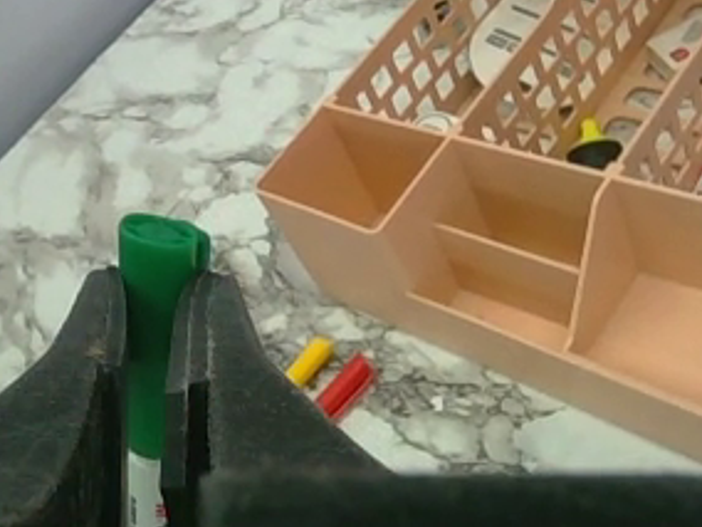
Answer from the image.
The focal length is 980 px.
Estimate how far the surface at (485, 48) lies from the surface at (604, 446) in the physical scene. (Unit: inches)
Approximately 10 inches.
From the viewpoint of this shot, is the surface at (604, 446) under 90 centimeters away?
Yes
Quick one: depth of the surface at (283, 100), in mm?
The surface at (283, 100) sits about 675 millimeters away.
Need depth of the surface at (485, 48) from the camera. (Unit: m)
Somewhere near 0.58 meters.
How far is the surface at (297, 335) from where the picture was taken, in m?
It's roughly 0.54 meters from the lens.
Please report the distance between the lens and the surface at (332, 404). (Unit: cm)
Approximately 49 centimeters.
